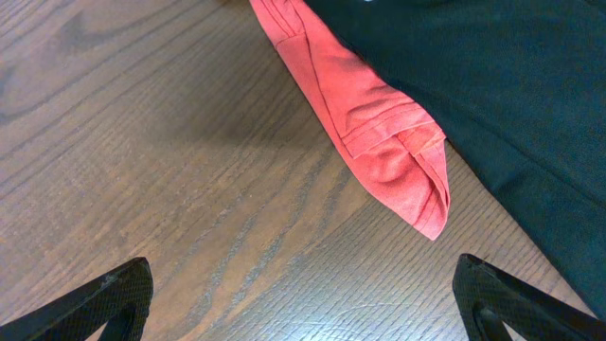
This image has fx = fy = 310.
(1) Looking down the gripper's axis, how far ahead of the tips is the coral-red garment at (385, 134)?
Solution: Roughly 0.132 meters.
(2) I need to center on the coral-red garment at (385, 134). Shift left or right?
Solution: Right.
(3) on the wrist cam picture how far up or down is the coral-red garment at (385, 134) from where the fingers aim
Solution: Up 0.005 meters.
